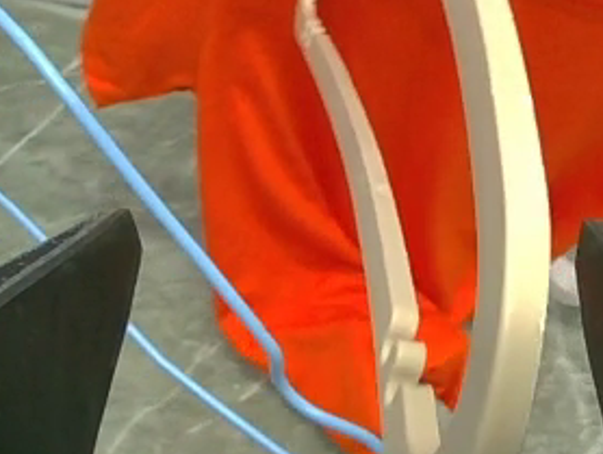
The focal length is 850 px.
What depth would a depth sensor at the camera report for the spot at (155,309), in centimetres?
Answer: Around 67.8 centimeters.
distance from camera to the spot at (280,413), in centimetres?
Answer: Around 65.6 centimeters.
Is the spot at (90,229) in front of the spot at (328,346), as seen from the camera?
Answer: Yes.
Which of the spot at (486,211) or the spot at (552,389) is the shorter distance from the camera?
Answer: The spot at (486,211).
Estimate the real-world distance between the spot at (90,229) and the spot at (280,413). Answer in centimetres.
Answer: Around 53.8 centimeters.
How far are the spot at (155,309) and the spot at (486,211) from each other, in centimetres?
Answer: Around 53.1 centimeters.
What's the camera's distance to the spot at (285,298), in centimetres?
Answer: Around 66.2 centimeters.
